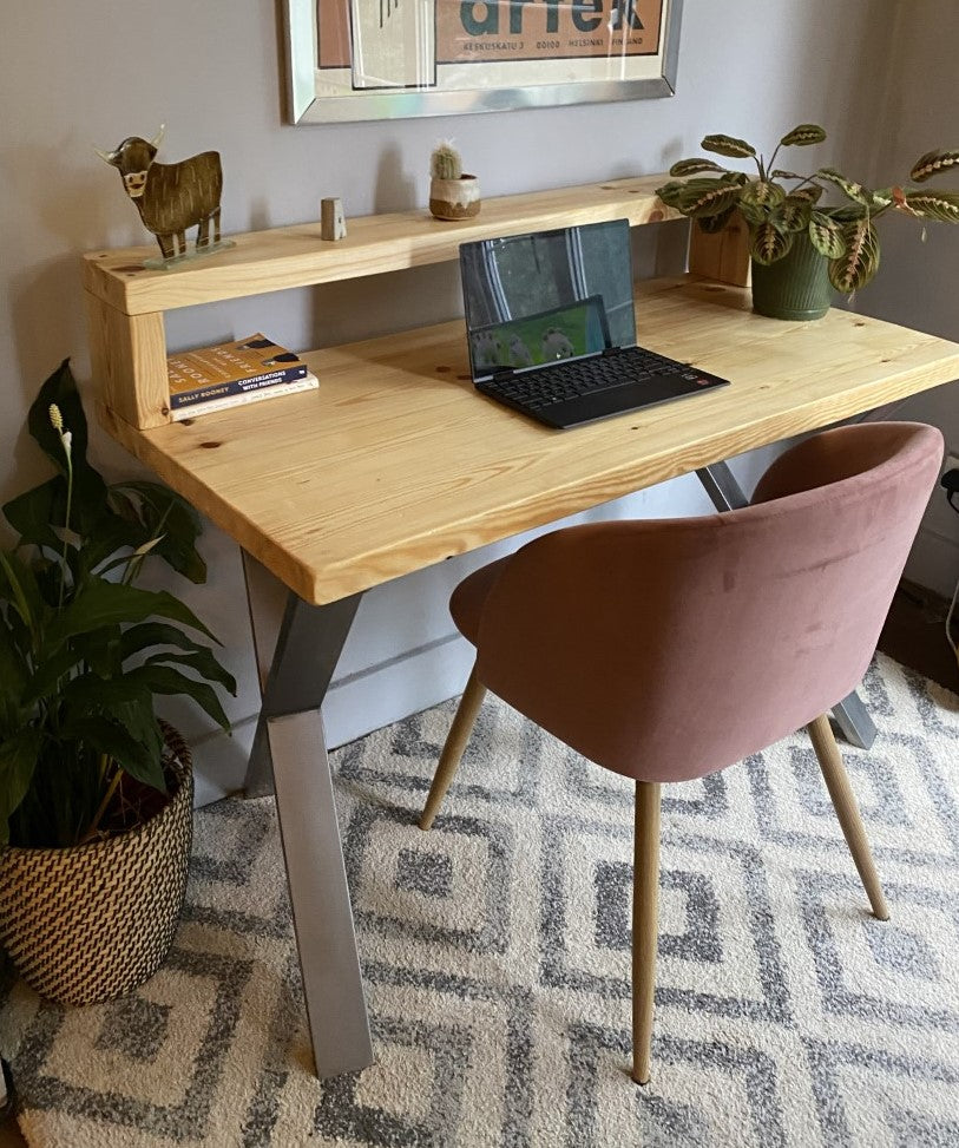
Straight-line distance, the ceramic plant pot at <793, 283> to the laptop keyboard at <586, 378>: 0.43 metres.
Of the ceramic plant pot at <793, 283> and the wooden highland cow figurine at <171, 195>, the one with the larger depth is the ceramic plant pot.
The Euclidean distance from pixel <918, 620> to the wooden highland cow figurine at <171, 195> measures 1.70 metres.
